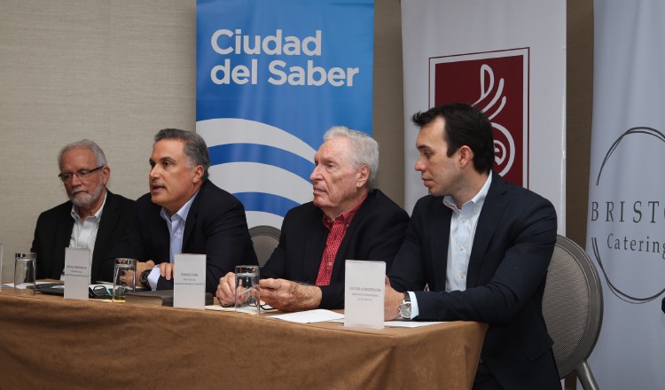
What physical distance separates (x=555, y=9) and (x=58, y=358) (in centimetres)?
296

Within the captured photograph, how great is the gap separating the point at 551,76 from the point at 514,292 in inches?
80.0

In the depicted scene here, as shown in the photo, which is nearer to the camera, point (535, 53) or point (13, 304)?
point (13, 304)

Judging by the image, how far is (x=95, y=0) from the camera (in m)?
4.73

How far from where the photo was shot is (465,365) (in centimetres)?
186

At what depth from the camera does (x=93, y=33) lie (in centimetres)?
473

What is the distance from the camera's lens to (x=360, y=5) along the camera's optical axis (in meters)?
4.37

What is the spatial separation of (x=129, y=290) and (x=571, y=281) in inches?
59.7

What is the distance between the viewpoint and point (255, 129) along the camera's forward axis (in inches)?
172

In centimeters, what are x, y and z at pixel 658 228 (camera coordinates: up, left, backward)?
(-15, -149, -329)

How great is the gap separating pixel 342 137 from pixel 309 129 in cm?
139

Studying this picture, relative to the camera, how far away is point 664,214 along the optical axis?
3.26 meters

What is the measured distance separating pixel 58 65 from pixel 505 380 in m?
3.70

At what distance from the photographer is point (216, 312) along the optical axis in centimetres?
206

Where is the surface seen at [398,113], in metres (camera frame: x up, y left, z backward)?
(0.56, -0.46, -4.98)

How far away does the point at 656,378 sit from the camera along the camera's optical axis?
3.31 m

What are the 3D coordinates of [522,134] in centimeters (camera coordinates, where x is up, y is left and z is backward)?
(33, -103, -392)

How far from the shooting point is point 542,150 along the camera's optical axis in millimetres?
3832

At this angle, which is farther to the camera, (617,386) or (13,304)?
(617,386)

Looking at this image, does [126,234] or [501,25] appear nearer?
[126,234]

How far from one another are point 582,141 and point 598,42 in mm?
883

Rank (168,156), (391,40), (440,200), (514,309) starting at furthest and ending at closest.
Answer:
(391,40)
(168,156)
(440,200)
(514,309)

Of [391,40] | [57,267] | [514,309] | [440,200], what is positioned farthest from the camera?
[391,40]
